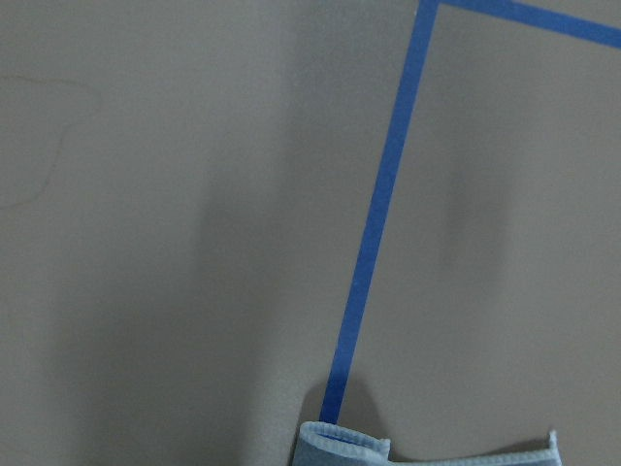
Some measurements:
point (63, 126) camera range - 23 cm
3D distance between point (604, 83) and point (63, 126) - 29 cm
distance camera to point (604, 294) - 24 cm
